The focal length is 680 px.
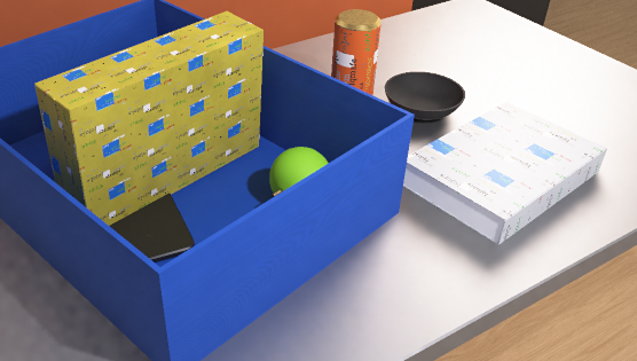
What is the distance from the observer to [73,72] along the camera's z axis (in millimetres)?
604

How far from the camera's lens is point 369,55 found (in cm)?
79.0

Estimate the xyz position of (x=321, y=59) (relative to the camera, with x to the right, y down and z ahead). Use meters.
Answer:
(0.004, -0.177, 0.992)

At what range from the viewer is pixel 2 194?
2.086 ft

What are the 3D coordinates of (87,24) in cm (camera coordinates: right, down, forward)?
(-27.3, -18.4, 78.9)

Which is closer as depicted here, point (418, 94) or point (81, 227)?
point (81, 227)

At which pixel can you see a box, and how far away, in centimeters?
[154, 115], 63.6 centimeters

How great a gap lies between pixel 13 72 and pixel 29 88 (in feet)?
0.095

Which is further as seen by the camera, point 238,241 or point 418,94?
point 418,94

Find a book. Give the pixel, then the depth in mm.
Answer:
(502, 170), 731 mm

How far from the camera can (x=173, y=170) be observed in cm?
69.5

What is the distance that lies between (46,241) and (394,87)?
1.598 feet

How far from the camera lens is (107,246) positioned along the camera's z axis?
0.506m

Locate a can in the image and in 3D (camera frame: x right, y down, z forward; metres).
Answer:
(356, 48), at (0.043, -0.150, 0.780)

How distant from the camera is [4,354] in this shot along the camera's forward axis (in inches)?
21.37

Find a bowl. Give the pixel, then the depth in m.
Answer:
(425,94), 0.908 m

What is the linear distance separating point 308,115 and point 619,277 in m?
1.439

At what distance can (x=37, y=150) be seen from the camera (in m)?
0.771

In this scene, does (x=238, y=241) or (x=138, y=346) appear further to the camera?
(x=138, y=346)

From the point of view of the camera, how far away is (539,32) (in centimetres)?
109.4

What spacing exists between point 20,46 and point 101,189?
227 millimetres
